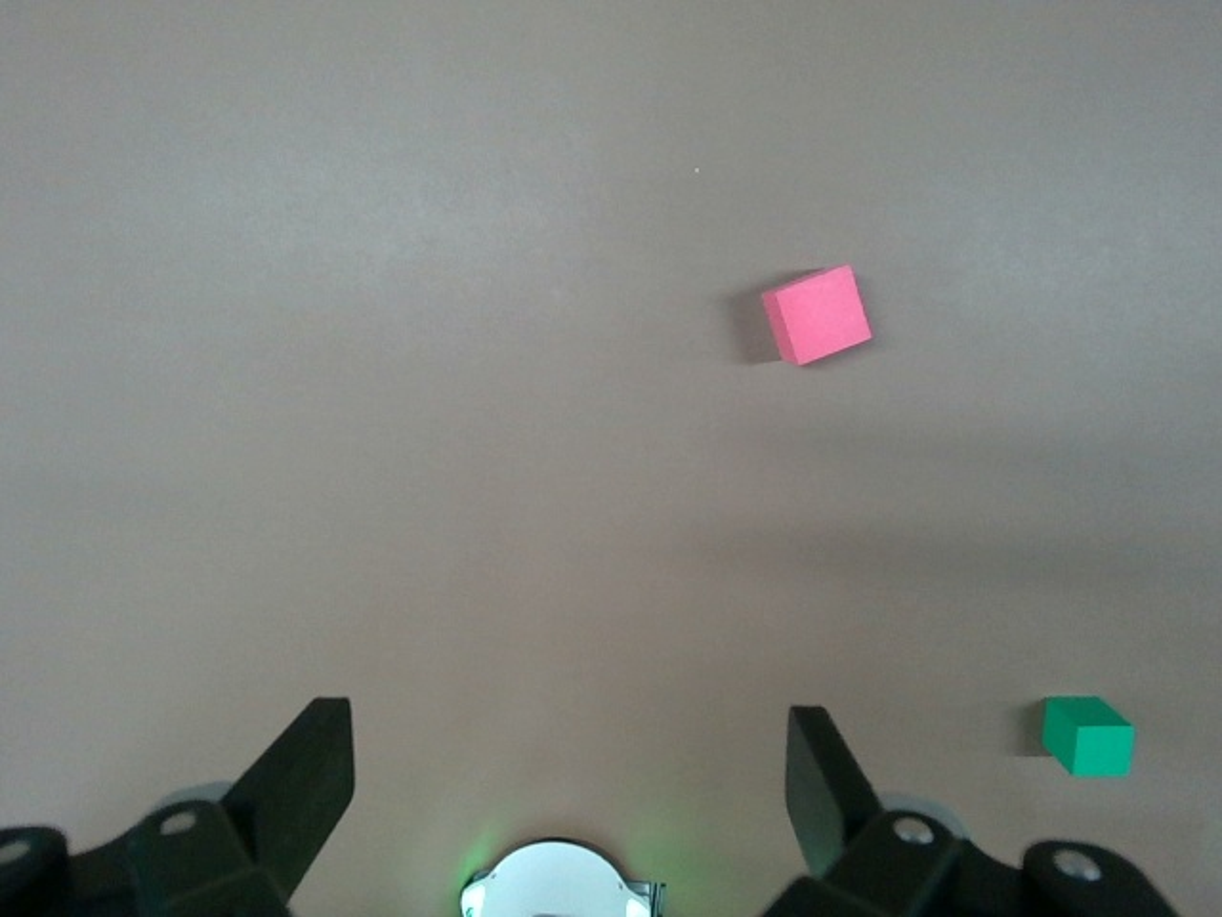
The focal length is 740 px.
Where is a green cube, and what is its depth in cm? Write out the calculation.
Location: (1089, 736)
Endpoints: (1089, 698), (1089, 776)
Size in the image = 776 - 698 = 78 px
True size ~ 6.9 cm
Distance = focal length * true size / size in the image = 740 * 6.9 / 78 = 65.5 cm
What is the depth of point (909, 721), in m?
0.69
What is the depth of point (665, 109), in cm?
58.9
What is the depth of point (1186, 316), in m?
0.61
